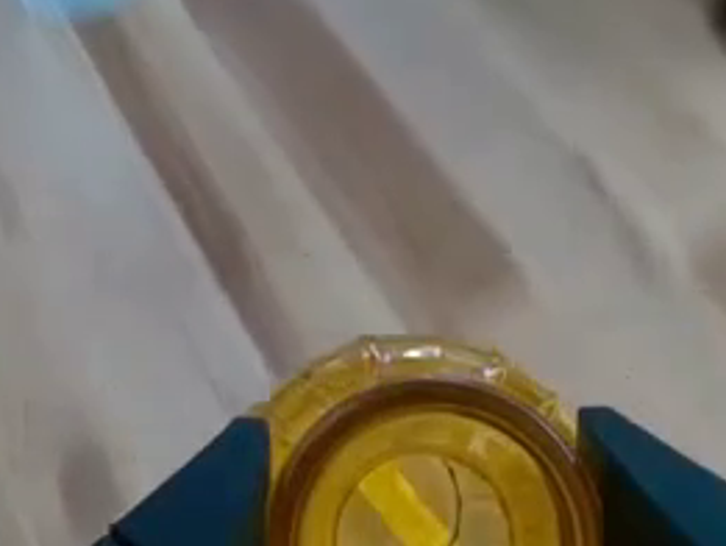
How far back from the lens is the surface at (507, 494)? Around 9 centimeters
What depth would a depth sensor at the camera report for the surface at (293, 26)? Around 36 centimeters
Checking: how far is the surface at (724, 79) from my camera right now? Around 33 centimeters
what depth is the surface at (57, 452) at Around 28 centimeters
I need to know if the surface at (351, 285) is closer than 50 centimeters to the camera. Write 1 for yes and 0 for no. 1
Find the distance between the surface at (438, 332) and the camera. Around 29 centimeters
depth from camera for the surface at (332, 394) Around 10 centimeters
